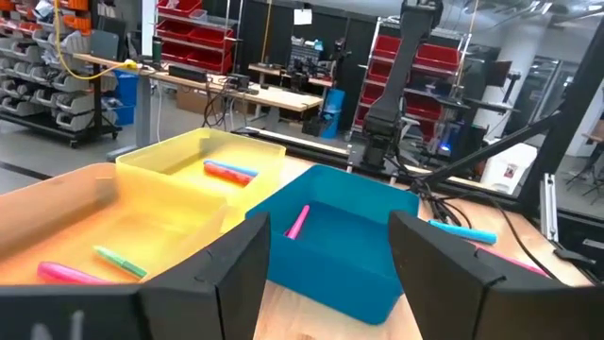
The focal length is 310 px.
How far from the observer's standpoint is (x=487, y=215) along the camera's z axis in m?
0.659

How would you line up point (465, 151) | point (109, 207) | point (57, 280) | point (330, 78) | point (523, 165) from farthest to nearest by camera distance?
1. point (330, 78)
2. point (465, 151)
3. point (523, 165)
4. point (109, 207)
5. point (57, 280)

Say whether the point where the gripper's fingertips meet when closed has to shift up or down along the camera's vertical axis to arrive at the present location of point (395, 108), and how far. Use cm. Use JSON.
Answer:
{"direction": "up", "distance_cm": 16.8}

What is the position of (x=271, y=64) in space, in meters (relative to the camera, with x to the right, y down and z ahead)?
(-0.525, -1.706, 4.812)

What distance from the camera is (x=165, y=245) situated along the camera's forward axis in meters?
0.375

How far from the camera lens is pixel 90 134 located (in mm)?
2769

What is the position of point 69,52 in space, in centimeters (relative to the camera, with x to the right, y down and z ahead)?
(-182.0, -93.2, 233.7)

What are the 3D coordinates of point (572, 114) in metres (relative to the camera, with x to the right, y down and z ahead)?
(0.553, -0.120, 0.623)

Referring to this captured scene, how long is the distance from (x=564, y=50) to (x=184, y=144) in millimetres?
5141

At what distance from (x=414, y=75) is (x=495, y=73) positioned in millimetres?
1002

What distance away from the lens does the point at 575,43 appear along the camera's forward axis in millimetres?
3885

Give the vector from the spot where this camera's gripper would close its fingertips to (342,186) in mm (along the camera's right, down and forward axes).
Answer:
(58, 5, 444)

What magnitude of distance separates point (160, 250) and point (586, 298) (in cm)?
39.3

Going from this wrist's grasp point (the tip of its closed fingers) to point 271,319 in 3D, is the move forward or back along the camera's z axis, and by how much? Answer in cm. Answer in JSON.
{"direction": "forward", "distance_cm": 19.3}

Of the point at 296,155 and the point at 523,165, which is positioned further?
the point at 523,165

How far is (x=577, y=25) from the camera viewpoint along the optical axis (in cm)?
386.0

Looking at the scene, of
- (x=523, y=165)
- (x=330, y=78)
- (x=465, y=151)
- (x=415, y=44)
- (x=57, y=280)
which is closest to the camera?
(x=57, y=280)

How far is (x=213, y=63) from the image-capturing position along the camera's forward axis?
189.37 inches

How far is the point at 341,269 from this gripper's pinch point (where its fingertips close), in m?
0.223

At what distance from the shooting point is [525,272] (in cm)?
6.3

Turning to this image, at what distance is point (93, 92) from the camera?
268.7 cm

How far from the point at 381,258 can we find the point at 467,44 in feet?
15.498

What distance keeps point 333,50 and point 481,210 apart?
452.7 centimetres

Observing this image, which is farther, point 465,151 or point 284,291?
point 465,151

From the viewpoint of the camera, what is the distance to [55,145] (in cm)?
259.8

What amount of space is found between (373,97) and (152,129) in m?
3.117

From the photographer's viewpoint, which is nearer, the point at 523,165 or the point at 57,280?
the point at 57,280
